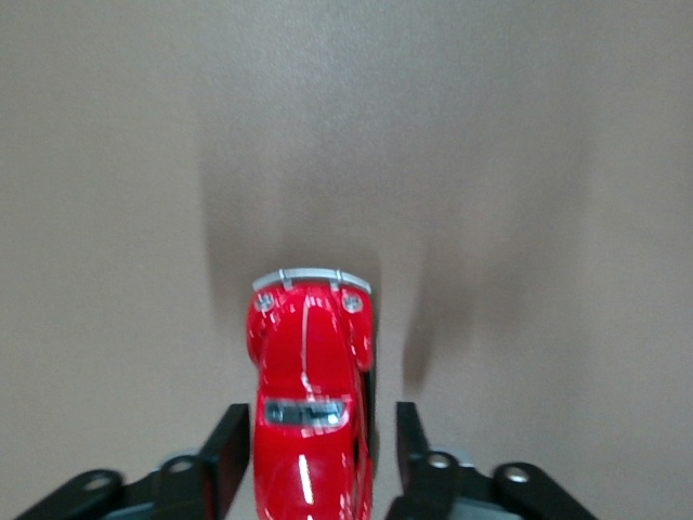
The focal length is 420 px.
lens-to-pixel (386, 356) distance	6.3 inches
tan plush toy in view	no
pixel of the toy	(309, 358)
